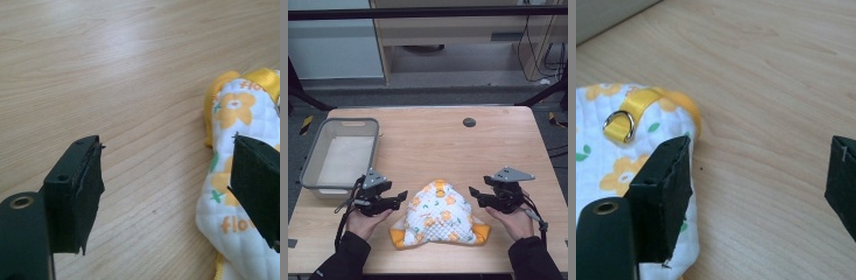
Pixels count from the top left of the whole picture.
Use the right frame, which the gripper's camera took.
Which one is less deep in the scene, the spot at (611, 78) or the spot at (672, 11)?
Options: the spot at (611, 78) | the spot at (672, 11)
the spot at (611, 78)
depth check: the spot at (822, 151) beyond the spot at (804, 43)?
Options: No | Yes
No
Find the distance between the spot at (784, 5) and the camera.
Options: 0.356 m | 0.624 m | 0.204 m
0.356 m
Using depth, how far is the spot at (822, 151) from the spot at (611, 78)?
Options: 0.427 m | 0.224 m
0.224 m
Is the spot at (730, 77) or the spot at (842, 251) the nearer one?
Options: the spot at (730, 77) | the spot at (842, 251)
the spot at (842, 251)
